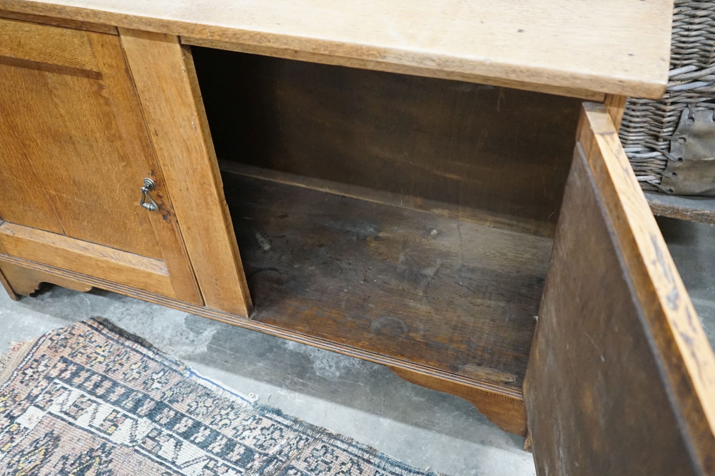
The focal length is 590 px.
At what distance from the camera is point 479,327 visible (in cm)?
125

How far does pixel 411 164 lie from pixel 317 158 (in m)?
0.28

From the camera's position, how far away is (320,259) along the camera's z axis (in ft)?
4.72

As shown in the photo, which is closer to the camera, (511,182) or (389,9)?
(389,9)

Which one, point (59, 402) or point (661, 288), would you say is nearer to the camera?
point (661, 288)

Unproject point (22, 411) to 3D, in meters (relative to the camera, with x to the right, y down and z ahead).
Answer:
(-0.77, 0.40, 1.36)

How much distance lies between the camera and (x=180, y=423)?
1327 millimetres

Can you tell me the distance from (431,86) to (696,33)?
55 cm

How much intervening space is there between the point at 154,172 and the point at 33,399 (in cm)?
70

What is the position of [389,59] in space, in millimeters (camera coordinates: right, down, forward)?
(42, -231, 761)

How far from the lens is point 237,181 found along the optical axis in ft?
5.69

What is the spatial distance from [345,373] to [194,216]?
57cm

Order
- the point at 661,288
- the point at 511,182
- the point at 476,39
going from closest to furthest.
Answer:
the point at 661,288 < the point at 476,39 < the point at 511,182

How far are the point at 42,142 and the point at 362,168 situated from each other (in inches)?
30.6

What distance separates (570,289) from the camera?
2.55 ft

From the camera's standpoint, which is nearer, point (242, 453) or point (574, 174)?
point (574, 174)

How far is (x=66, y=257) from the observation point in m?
1.36

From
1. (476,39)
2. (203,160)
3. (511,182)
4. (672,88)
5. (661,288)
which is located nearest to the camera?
(661,288)

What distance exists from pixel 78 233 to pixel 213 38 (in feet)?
2.27

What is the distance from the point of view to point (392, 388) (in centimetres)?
140

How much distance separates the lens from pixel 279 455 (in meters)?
1.27

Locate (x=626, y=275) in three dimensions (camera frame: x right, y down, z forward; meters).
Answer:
(0.27, 0.04, 0.59)

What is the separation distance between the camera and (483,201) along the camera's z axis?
1.52m
